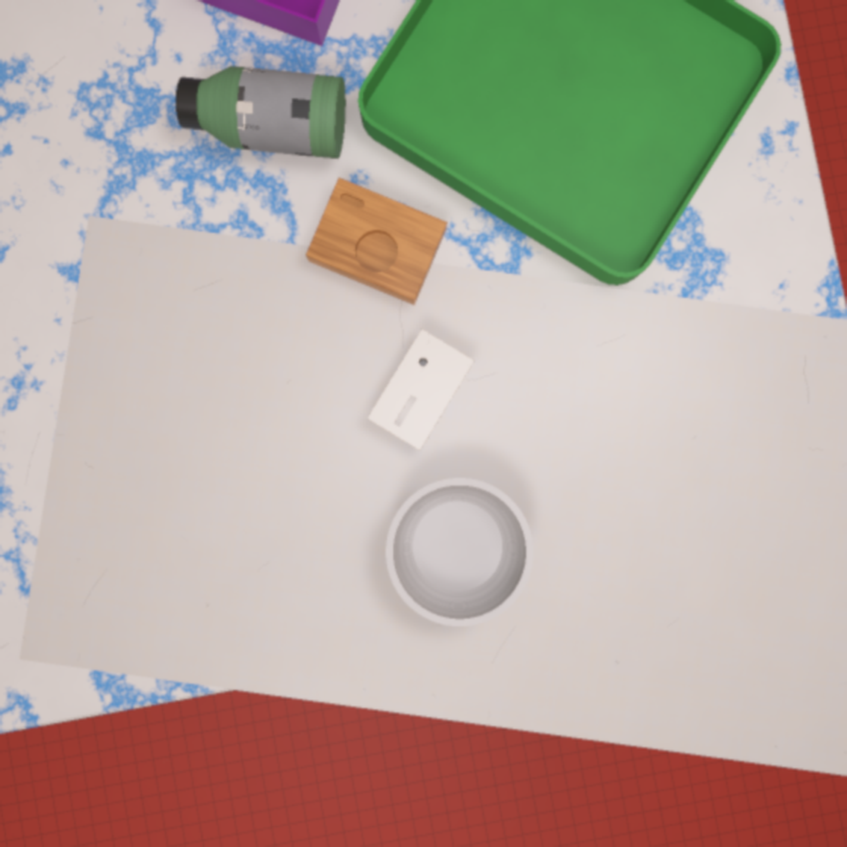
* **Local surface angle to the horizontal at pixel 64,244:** 0 degrees
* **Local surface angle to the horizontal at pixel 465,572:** 0 degrees
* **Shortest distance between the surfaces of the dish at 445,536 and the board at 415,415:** 2.2cm
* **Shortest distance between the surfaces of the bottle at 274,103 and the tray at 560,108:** 0.9cm
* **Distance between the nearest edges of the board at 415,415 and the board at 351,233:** 1.8cm
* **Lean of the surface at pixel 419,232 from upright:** 90 degrees
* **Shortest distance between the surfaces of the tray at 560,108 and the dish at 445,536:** 14.8cm
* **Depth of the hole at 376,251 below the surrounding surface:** 0.7cm
